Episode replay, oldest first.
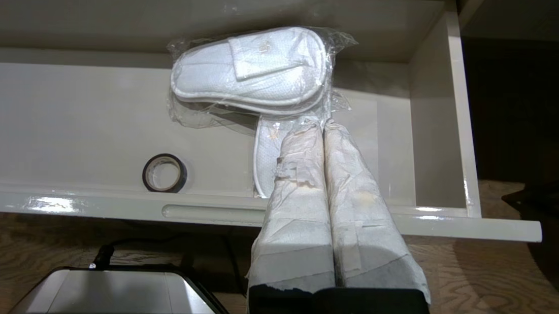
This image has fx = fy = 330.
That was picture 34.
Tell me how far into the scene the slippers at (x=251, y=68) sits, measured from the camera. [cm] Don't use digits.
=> Forty-four centimetres
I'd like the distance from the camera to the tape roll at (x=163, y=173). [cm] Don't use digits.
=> Forty-eight centimetres
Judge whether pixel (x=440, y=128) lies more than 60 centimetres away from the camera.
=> No
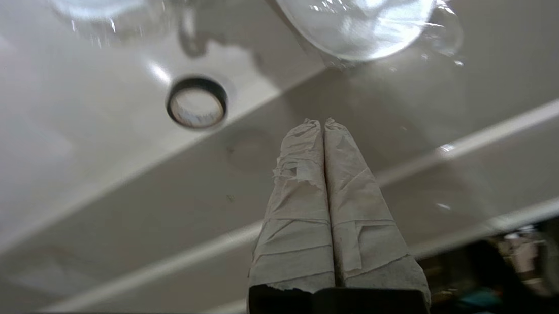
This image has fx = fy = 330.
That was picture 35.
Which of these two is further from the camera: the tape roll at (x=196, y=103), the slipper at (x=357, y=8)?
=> The tape roll
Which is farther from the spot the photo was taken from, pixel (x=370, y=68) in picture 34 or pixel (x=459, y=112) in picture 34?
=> Pixel (x=370, y=68) in picture 34
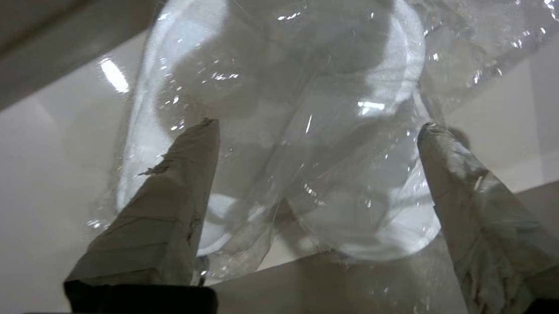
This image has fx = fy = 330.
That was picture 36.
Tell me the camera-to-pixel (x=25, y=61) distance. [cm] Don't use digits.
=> Twenty centimetres
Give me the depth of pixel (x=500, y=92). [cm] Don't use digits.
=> Nineteen centimetres
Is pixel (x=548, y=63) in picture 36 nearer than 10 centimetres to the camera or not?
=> No
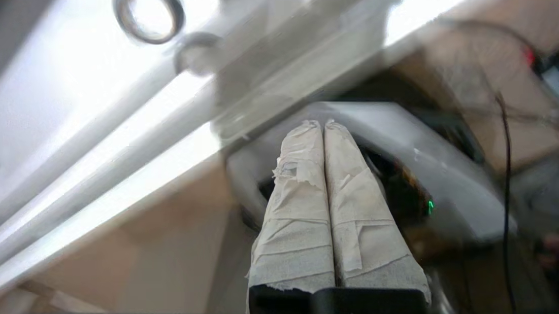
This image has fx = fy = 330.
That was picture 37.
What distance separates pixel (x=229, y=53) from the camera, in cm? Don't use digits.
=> Thirty-three centimetres
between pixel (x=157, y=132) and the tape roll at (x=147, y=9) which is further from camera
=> Pixel (x=157, y=132)
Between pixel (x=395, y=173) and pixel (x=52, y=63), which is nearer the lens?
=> Pixel (x=52, y=63)
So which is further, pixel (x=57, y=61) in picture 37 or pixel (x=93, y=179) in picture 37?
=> Pixel (x=93, y=179) in picture 37
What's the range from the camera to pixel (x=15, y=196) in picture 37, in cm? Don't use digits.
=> Fifty-four centimetres
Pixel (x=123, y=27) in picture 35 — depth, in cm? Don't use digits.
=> Twenty-seven centimetres
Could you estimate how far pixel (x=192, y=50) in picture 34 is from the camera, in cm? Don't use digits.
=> Fifty centimetres
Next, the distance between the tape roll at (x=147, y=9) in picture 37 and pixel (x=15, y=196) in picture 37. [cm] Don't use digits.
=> Forty-three centimetres
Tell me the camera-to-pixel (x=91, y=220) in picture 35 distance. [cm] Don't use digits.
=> Forty-four centimetres
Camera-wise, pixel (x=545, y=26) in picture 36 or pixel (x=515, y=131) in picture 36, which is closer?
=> Pixel (x=545, y=26) in picture 36
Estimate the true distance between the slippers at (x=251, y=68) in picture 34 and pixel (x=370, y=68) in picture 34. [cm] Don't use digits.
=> Twenty centimetres
